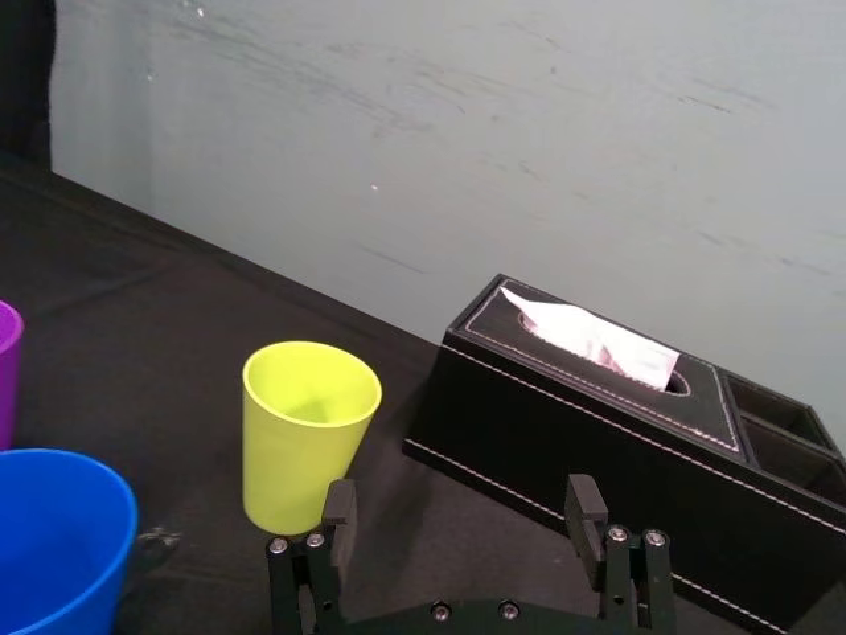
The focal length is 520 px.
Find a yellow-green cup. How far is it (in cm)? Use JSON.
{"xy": [312, 396], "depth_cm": 27.4}
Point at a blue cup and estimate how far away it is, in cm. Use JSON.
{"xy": [69, 512], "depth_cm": 17.5}
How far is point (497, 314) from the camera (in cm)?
33.3
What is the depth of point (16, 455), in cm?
16.2
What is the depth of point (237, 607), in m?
0.22
